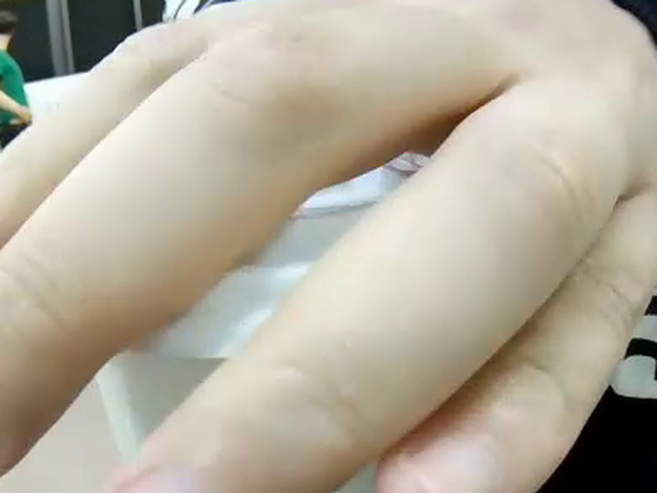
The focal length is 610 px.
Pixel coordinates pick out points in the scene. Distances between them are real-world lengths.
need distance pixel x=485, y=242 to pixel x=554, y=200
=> 0.4 inches
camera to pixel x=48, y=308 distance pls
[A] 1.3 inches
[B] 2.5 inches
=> [B]
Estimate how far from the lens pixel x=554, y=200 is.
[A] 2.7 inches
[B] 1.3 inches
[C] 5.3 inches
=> [A]
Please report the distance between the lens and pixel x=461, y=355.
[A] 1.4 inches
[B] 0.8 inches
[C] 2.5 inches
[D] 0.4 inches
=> [C]
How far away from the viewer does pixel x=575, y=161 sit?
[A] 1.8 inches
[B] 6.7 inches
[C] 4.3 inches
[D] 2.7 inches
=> [D]
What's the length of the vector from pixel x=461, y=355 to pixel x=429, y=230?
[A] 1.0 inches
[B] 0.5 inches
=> [B]
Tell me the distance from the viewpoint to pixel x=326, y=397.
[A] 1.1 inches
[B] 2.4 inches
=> [B]
